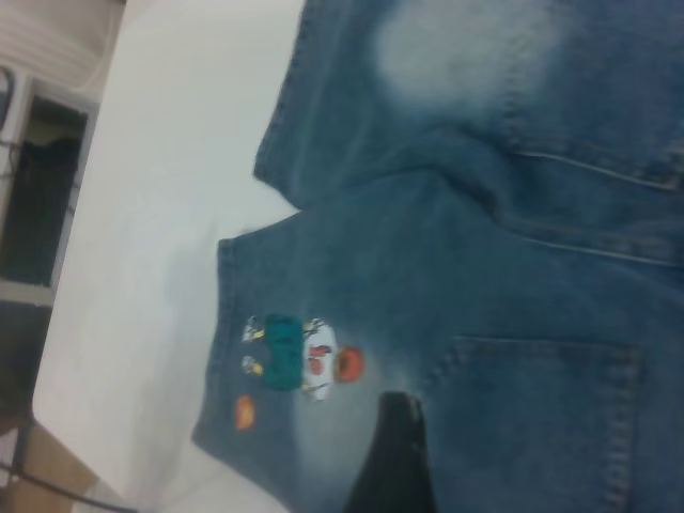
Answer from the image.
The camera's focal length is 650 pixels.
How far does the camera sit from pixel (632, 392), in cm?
31.8 centimetres.
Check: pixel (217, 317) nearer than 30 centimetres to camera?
Nope.
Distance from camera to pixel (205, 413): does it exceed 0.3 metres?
Yep.
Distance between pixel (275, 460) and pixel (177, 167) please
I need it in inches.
13.4 inches.
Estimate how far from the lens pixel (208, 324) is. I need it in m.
0.612 metres.
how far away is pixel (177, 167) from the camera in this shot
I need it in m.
0.696 metres.
